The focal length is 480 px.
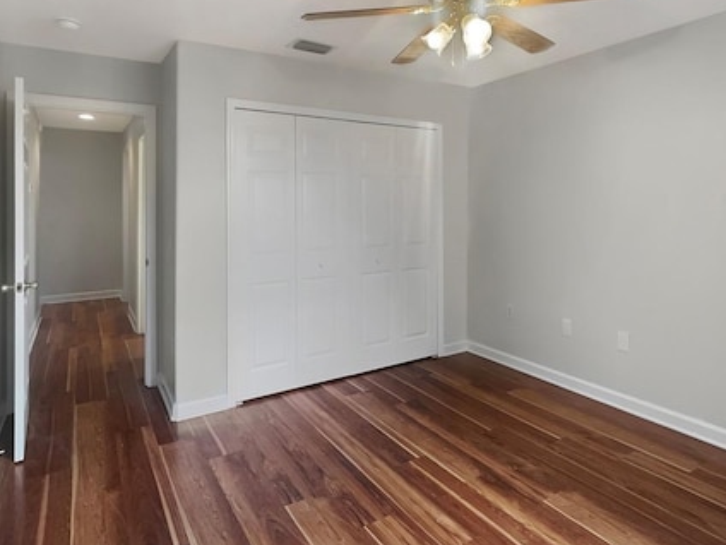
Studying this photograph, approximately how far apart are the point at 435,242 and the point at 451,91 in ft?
4.38

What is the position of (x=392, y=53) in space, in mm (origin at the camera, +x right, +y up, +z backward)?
(207, 1516, -3239)

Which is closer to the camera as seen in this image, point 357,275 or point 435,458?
point 435,458

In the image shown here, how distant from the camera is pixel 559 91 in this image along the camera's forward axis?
3.43m

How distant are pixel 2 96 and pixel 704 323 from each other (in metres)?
4.43

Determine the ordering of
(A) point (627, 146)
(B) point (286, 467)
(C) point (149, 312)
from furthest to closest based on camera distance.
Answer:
(C) point (149, 312)
(A) point (627, 146)
(B) point (286, 467)

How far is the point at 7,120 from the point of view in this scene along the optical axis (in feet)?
9.98

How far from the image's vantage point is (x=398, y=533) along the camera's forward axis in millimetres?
2035

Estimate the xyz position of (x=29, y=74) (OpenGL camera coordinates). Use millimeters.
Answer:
(-2130, 1272, -3037)

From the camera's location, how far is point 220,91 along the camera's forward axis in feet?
10.1

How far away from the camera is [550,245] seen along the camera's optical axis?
3618mm

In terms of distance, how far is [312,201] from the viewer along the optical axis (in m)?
3.53

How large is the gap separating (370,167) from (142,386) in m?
2.43

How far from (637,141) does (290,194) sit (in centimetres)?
233

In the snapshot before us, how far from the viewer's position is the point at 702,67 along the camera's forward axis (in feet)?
8.63

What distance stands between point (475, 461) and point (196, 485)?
1.42 metres

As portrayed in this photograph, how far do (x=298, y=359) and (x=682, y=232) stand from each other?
2.65 meters

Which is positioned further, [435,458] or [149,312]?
[149,312]

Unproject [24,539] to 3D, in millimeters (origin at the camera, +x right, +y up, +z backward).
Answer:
(-1373, -1075, -2029)

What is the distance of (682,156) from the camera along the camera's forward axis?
277 cm

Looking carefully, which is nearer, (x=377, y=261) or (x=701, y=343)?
(x=701, y=343)

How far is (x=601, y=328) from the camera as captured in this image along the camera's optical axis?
10.9 ft

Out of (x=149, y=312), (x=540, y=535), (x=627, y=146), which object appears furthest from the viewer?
(x=149, y=312)
